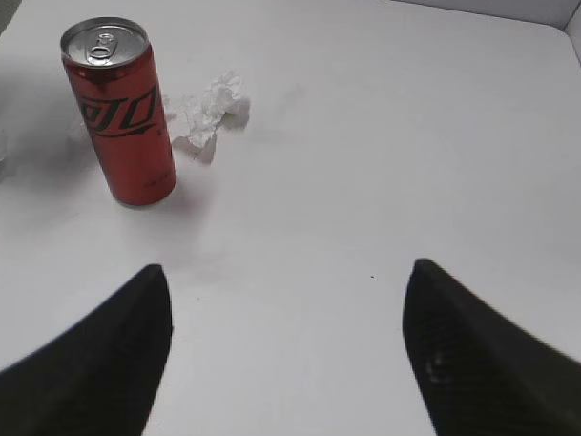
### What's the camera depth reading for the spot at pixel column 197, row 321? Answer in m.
Approx. 0.336 metres.

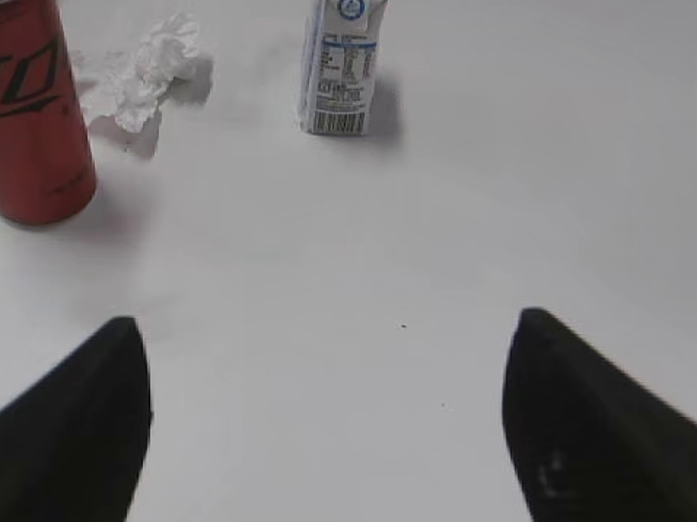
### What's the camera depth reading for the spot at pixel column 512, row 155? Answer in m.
Approx. 0.455 metres.

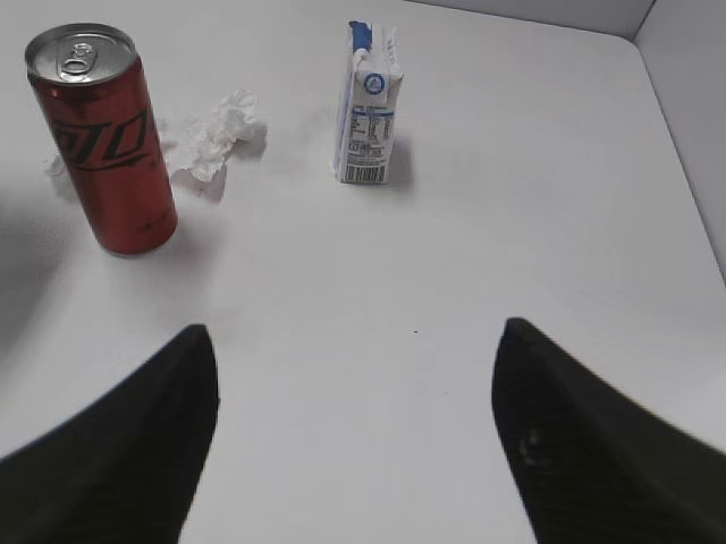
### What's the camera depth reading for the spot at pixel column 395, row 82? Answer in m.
Approx. 0.377 metres.

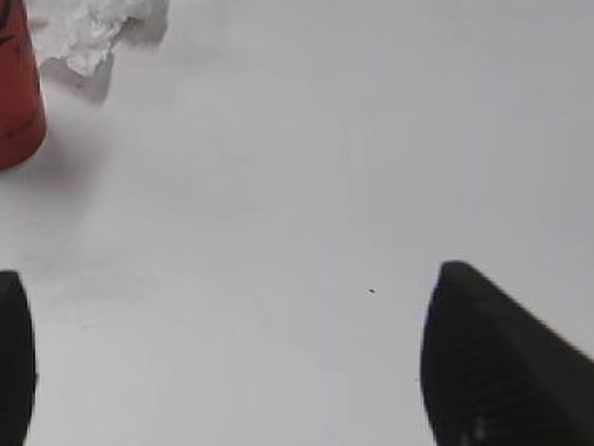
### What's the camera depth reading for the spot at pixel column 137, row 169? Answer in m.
Approx. 0.397 metres.

